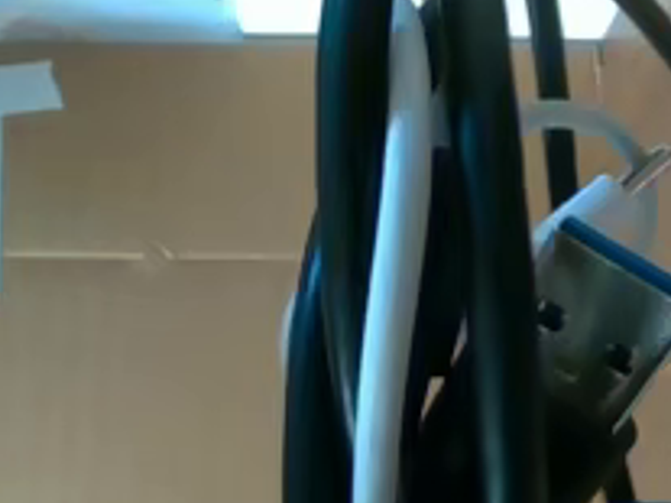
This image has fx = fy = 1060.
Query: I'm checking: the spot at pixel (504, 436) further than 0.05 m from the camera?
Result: yep
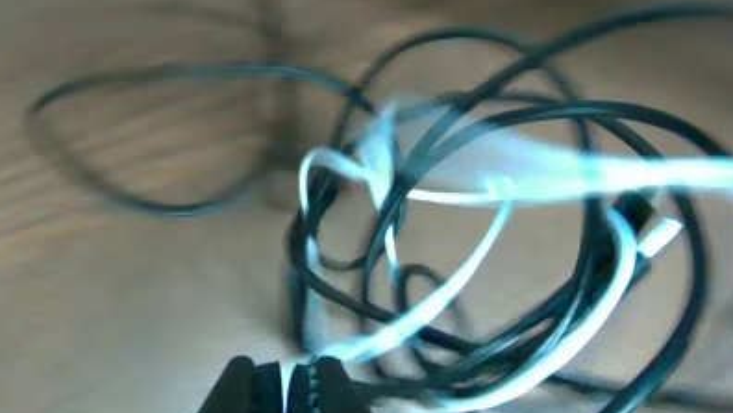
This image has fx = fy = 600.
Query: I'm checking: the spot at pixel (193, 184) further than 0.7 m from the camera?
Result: nope
